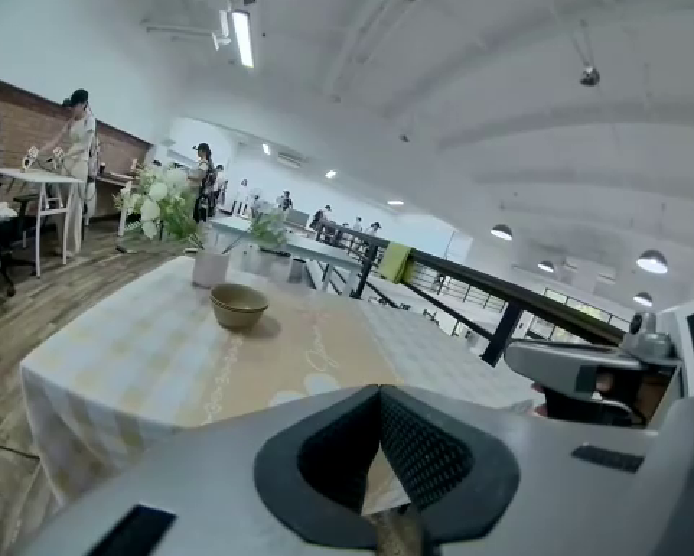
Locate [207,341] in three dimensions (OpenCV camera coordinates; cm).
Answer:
(-23.2, 10.3, 32.6)

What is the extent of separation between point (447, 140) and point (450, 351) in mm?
4472

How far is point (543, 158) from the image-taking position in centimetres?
263.4

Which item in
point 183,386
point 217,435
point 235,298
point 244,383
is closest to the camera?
point 217,435

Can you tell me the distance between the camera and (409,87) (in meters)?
2.705

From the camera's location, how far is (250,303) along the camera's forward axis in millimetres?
450

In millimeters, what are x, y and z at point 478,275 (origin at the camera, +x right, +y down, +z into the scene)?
(586, -15, 870)

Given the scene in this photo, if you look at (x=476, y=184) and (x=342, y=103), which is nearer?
(x=342, y=103)

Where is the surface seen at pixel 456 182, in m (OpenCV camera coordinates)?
(2.415, -2.170, 4.289)

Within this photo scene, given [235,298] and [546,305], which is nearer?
[235,298]

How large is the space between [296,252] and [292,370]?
135.0cm

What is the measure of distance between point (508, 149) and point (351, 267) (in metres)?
3.814

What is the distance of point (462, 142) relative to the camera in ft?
11.240

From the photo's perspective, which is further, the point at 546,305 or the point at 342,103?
the point at 342,103

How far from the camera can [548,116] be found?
1876 millimetres

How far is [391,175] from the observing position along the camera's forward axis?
162.79 inches

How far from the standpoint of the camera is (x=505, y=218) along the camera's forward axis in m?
4.579

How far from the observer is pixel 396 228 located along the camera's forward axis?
541.2cm

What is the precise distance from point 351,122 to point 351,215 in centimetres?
226.4

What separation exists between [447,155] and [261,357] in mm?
5142

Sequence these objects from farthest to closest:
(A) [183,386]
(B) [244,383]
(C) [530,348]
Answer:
(B) [244,383] > (A) [183,386] > (C) [530,348]

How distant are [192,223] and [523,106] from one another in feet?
12.957

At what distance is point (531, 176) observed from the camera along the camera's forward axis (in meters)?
3.199
